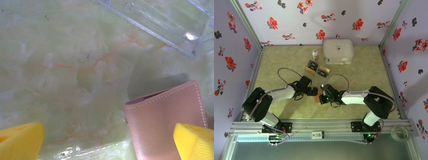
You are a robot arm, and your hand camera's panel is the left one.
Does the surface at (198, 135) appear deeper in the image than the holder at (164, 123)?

No

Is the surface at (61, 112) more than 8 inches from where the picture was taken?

No

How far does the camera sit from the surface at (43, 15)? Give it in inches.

3.9 inches

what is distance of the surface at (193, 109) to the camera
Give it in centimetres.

11.7 centimetres

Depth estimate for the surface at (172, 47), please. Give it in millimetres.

127 millimetres

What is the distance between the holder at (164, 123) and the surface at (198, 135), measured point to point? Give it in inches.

1.4 inches

